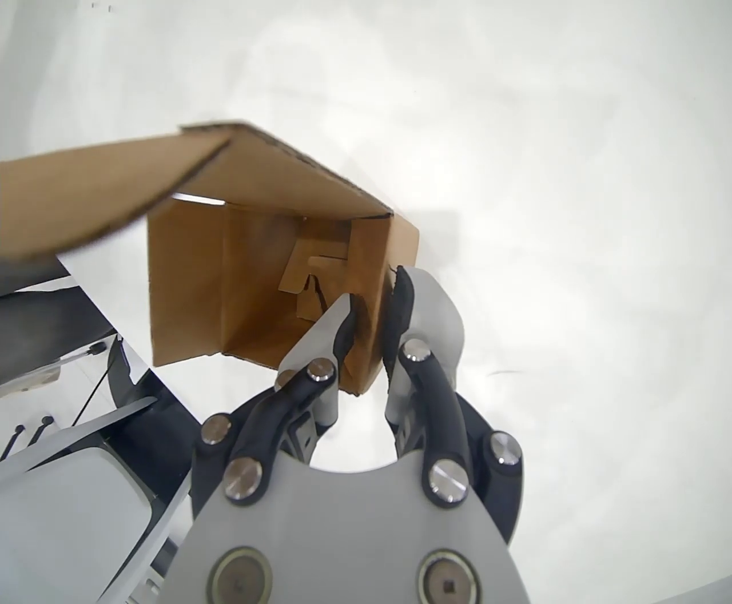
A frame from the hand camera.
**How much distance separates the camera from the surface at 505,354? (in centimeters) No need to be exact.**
About 20 centimeters

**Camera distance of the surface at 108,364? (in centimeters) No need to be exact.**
About 72 centimeters

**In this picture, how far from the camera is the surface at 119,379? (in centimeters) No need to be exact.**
About 70 centimeters

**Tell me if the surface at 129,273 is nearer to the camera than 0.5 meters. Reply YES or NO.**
YES

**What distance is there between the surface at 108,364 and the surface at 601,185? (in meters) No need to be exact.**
About 1.02 meters

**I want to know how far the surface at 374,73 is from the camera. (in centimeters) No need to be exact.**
About 17 centimeters

